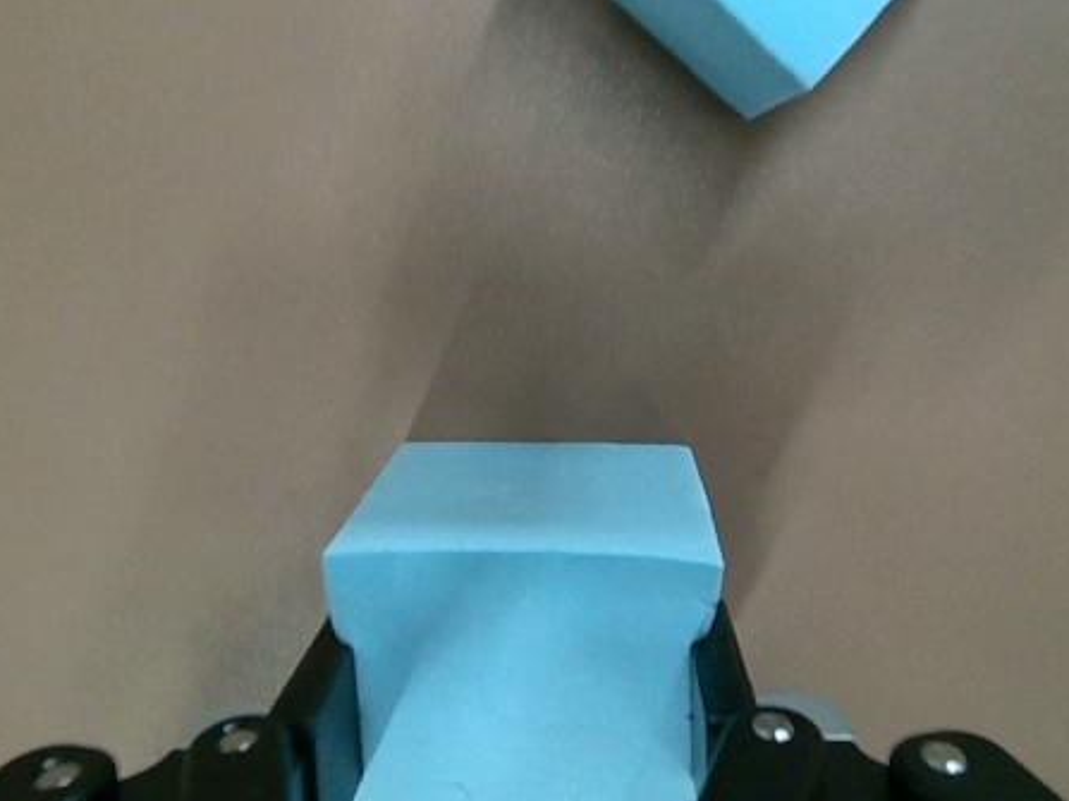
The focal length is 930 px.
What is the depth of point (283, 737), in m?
0.114
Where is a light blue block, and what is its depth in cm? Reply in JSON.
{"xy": [527, 589], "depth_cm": 13.7}
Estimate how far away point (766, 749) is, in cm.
11.0
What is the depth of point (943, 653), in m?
0.198
